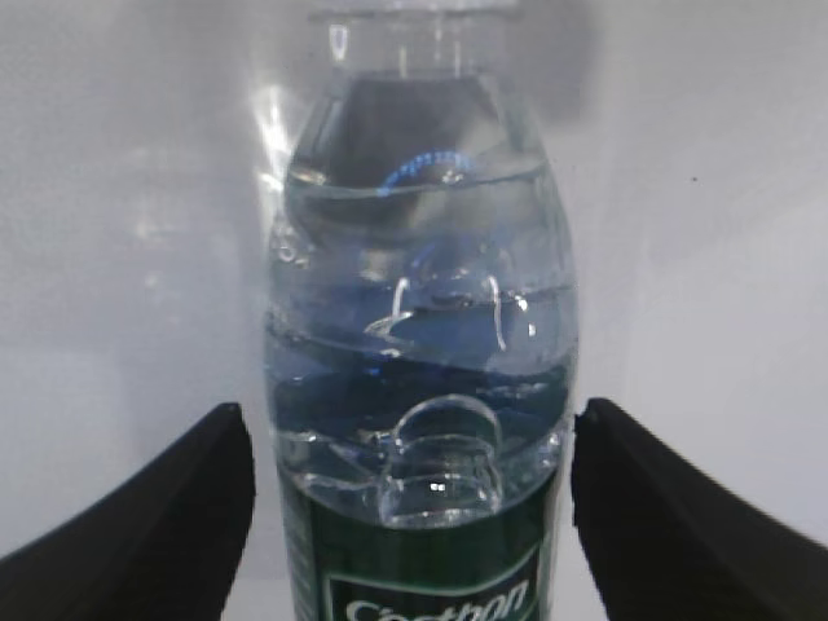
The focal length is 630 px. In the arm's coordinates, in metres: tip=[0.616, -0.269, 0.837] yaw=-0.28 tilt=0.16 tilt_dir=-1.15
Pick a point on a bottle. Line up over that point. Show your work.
Bottle: at (437, 210)
Going straight down, the gripper lands at: (411, 419)
Gap right in the picture ≈ 0.011 m
Gap up in the picture ≈ 0.024 m
Picture right, in the arm's axes = (cos(yaw), sin(yaw)) = (cos(-0.28), sin(-0.28)) = (0.961, -0.276)
Picture up, in the arm's axes = (-sin(yaw), cos(yaw)) = (0.276, 0.961)
Move = gap right × picture right + gap up × picture up = 0.011 × (0.961, -0.276) + 0.024 × (0.276, 0.961) = (0.017, 0.020) m
New position = tip + move = (0.616, -0.269) + (0.017, 0.020) = (0.633, -0.249) m
Distance to move = √(0.017² + 0.020²) = 0.026 m
Already lined up (within 0.02 m)? 0.026 ≥ 0.02, so no
